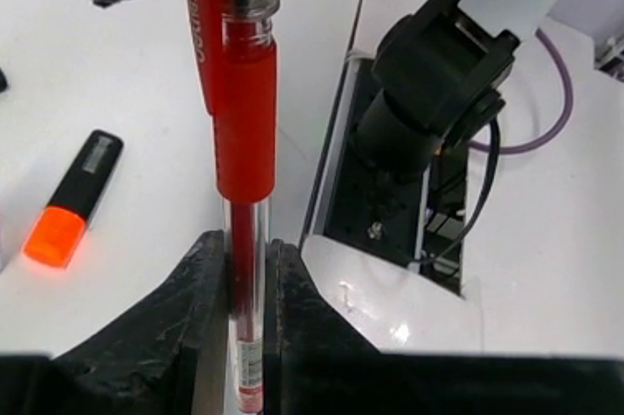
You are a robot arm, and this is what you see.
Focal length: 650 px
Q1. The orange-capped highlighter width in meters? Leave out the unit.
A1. 0.027

